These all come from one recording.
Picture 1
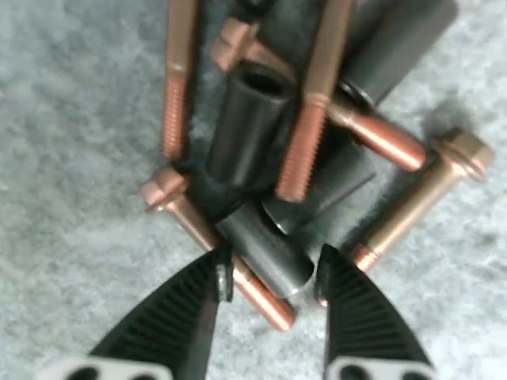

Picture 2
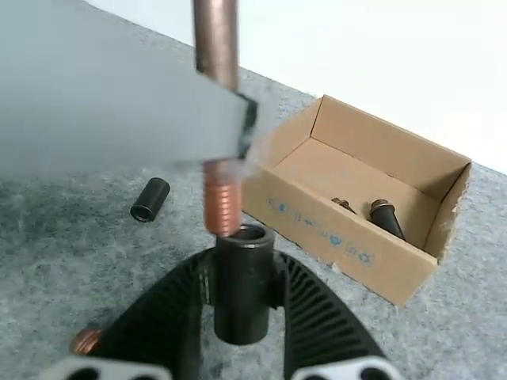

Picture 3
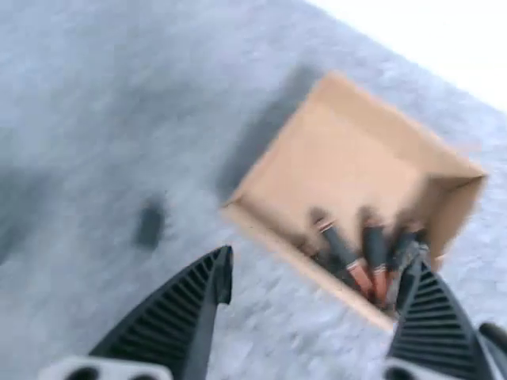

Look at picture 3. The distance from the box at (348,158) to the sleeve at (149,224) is 18.4 cm.
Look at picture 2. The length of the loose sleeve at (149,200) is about 3.7 cm.
